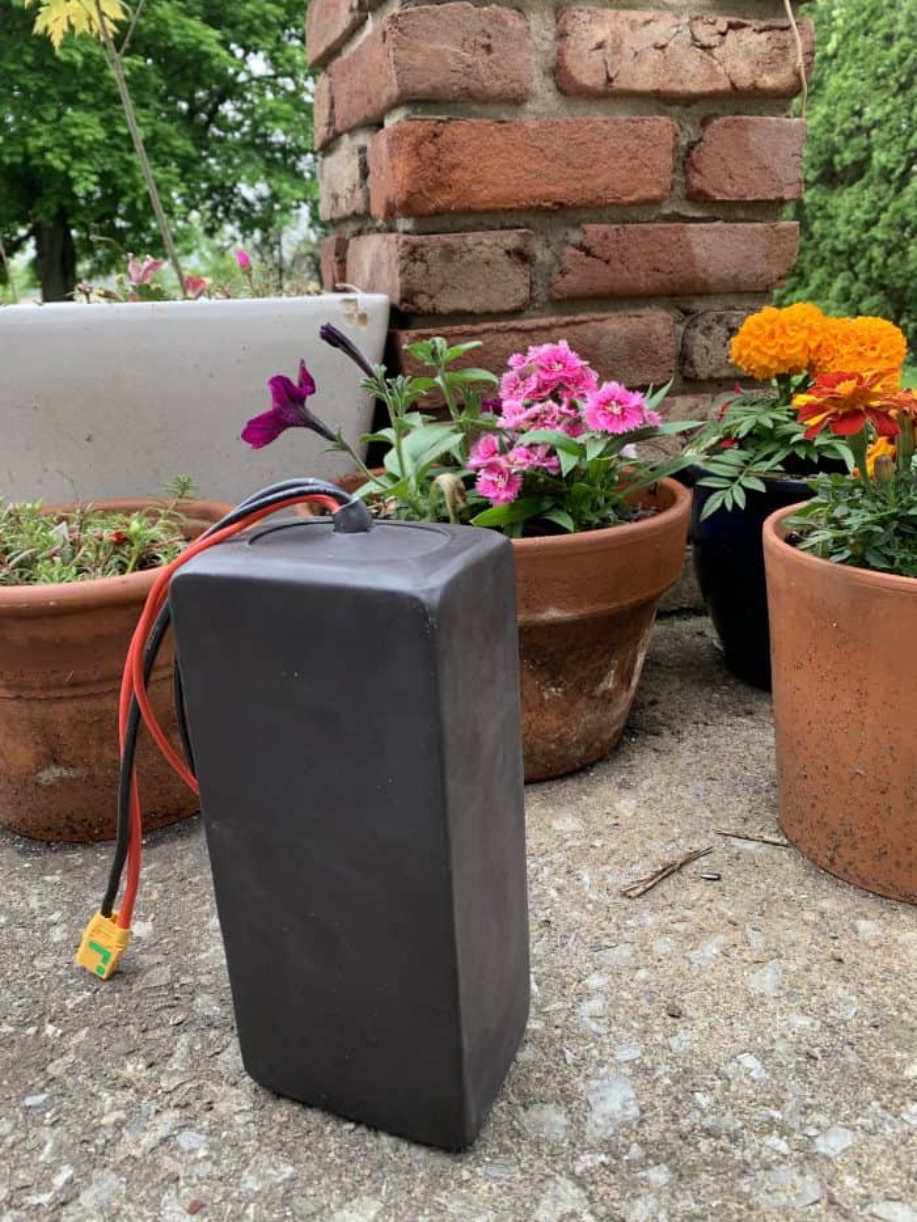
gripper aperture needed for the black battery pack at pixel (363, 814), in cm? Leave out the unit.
11.9
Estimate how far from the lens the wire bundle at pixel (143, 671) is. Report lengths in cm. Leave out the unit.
62.3
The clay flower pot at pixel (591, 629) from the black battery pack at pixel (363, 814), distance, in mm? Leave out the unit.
293
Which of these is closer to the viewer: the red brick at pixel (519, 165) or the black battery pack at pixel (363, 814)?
black battery pack
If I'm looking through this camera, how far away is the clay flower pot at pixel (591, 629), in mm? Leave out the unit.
806
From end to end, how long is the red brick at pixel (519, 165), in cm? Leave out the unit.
19.3
